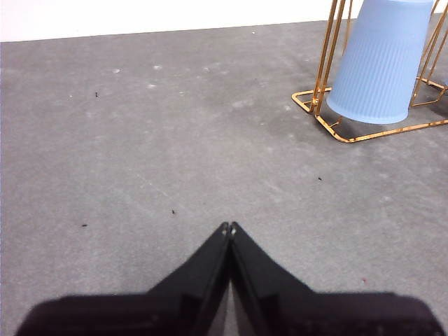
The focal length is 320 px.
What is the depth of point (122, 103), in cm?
42.2
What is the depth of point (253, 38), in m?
0.64
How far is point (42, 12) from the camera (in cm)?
59.1
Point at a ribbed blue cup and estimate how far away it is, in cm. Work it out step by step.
Pixel: (372, 90)
Edges: (347, 49), (417, 66)
Size in pixels = sqrt((417 - 347)^2 + (66 - 49)^2) = 72 px
True size ≈ 6.4 cm
Distance from the camera = focal length * true size / size in pixels = 320 * 6.4 / 72 = 28.4 cm
